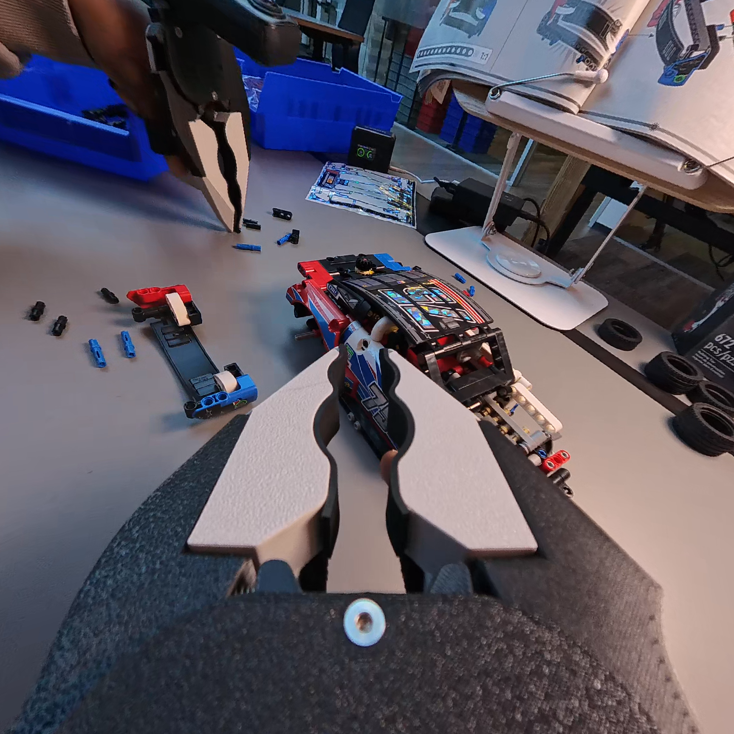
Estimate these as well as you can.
hey which is further back, the spot at pixel (34, 247) or the spot at pixel (597, 284)

The spot at pixel (597, 284)

hey which is further back, the spot at pixel (526, 544) or the spot at pixel (286, 308)

The spot at pixel (286, 308)

hey which is further back, the spot at pixel (727, 149) or the spot at pixel (678, 403)

The spot at pixel (678, 403)

